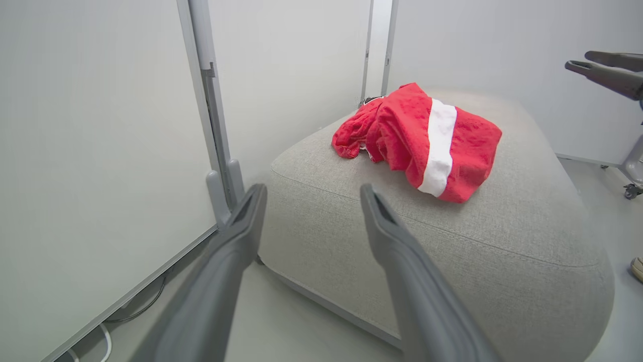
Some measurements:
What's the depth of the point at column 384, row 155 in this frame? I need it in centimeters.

40.0cm

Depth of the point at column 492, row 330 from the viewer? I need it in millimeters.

295mm

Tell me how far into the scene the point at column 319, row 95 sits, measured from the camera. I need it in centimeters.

104.5cm

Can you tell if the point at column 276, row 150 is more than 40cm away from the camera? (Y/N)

Y

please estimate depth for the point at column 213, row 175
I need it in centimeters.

64.2cm

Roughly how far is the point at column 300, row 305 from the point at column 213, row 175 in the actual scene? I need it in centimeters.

39.0cm

